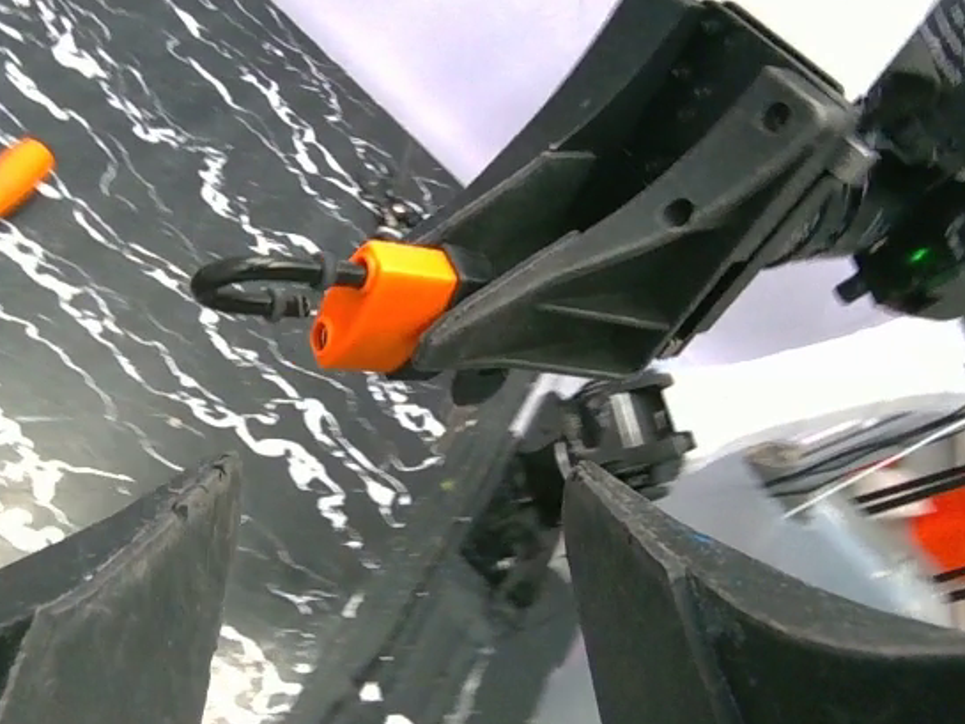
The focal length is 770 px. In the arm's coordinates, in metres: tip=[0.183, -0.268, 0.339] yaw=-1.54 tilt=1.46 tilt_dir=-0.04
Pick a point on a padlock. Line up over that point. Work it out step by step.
Padlock: at (381, 301)
Spot straight below the gripper: (53, 712)
Offset right in the image ≈ 0.011 m
Offset up in the image ≈ 0.065 m
Image right, in the arm's axes = (cos(yaw), sin(yaw)) = (cos(-1.54), sin(-1.54)) = (0.031, -1.000)
Image up, in the arm's axes = (-sin(yaw), cos(yaw)) = (1.000, 0.031)
Move = offset right × image right + offset up × image up = 0.011 × (0.031, -1.000) + 0.065 × (1.000, 0.031) = (0.065, -0.009) m
Goal = tip + move = (0.183, -0.268) + (0.065, -0.009) = (0.248, -0.277) m
Distance to move = √(0.065² + (-0.009)²) = 0.066 m
Already lined up (within 0.02 m)? 0.066 ≥ 0.02, so no
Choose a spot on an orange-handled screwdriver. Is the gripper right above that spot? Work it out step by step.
Orange-handled screwdriver: at (6, 177)
Spot straight below the gripper: (53, 712)
Offset right in the image ≈ -0.105 m
Offset up in the image ≈ 0.299 m
Image right, in the arm's axes = (cos(yaw), sin(yaw)) = (cos(-1.54), sin(-1.54)) = (0.031, -1.000)
Image up, in the arm's axes = (-sin(yaw), cos(yaw)) = (1.000, 0.031)
Move = offset right × image right + offset up × image up = -0.105 × (0.031, -1.000) + 0.299 × (1.000, 0.031) = (0.296, 0.114) m
Goal = tip + move = (0.183, -0.268) + (0.296, 0.114) = (0.479, -0.154) m
Distance to move = √(0.296² + 0.114²) = 0.317 m
Lined up (within 0.02 m)? 0.317 ≥ 0.02, so no
